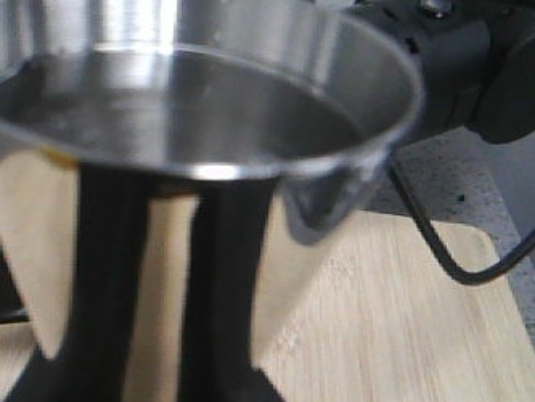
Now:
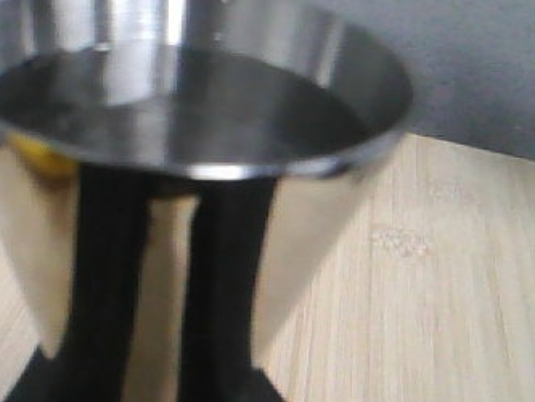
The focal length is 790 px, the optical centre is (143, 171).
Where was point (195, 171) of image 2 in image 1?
moved
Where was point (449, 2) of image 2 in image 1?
hidden
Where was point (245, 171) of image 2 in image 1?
moved
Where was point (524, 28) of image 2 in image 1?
hidden
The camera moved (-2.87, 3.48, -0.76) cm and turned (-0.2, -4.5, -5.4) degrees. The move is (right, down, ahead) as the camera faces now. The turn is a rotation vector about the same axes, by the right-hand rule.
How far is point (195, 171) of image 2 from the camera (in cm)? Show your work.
Match in image 1: it moved, so can't triangulate
Depth by eye: about 6.2 cm
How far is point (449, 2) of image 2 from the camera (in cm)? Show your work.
Match in image 1: hidden, so can't triangulate
Depth by eye: about 56.1 cm
